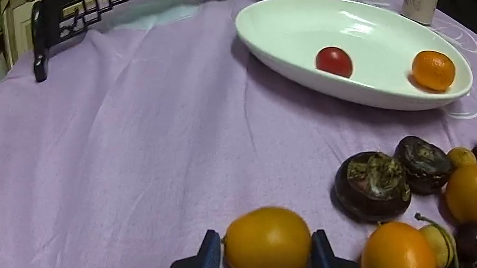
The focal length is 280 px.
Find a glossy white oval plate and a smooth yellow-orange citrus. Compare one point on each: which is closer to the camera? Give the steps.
Glossy white oval plate: pixel (287, 26), depth ≈ 30.9 cm
Smooth yellow-orange citrus: pixel (267, 246), depth ≈ 10.5 cm
Comparison: 10.5 < 30.9
Closer to the camera: smooth yellow-orange citrus
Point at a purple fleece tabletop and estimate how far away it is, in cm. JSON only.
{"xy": [127, 149], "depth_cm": 17.5}
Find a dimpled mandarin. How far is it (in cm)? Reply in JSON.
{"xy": [433, 70], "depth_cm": 21.6}
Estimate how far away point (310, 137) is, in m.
0.190
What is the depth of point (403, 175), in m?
0.141
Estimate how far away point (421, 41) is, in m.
0.298
